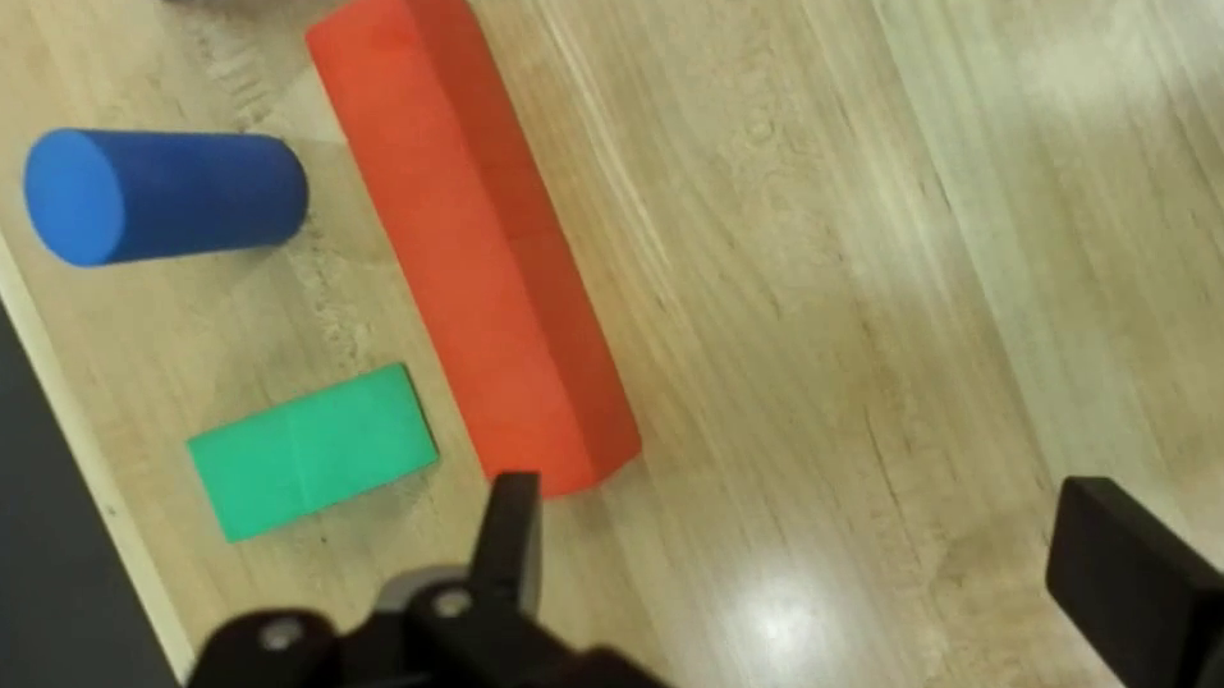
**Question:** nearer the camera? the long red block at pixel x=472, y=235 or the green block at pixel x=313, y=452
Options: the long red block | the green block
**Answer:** the long red block

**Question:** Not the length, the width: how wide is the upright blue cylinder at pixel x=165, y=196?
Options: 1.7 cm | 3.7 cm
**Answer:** 3.7 cm

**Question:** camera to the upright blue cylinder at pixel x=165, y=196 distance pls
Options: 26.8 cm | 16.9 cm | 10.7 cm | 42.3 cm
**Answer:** 26.8 cm

